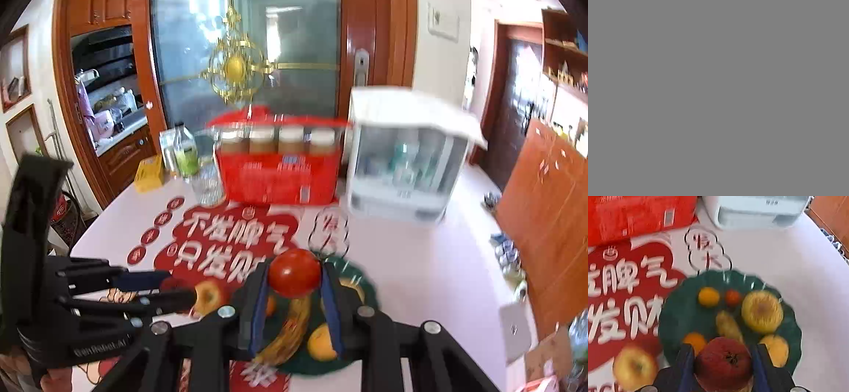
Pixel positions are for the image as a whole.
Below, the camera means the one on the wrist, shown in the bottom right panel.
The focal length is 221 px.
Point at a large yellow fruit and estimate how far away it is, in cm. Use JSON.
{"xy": [762, 310], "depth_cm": 34.6}
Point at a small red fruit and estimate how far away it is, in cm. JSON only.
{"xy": [733, 296], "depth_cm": 38.7}
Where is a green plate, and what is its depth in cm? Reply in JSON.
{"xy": [685, 314], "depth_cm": 36.2}
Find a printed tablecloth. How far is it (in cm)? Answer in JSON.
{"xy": [836, 324], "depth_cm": 43.8}
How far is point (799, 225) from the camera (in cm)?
62.9
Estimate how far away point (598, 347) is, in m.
0.307
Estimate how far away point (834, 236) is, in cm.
191.1
